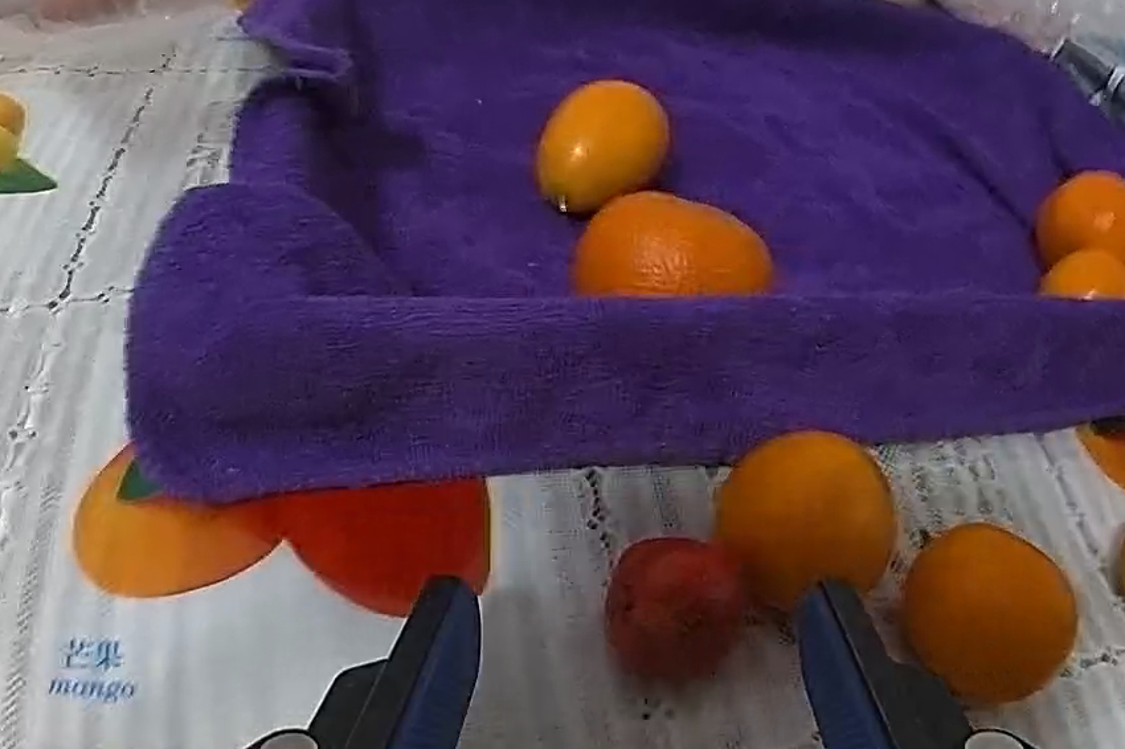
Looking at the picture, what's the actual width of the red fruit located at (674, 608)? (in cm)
2.5 centimetres.
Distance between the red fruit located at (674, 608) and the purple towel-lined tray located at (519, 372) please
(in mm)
49 millimetres.
